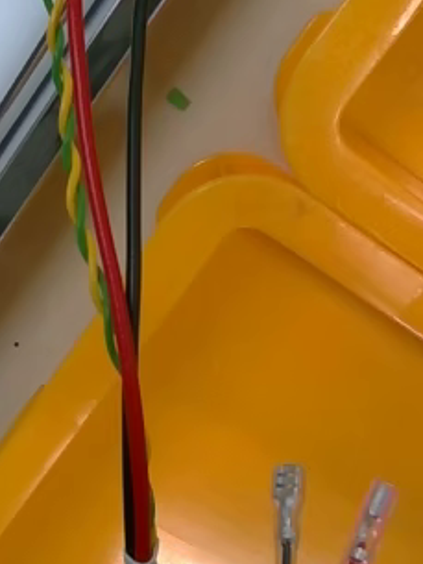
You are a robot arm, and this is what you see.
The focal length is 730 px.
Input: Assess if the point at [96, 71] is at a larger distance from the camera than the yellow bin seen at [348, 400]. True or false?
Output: false
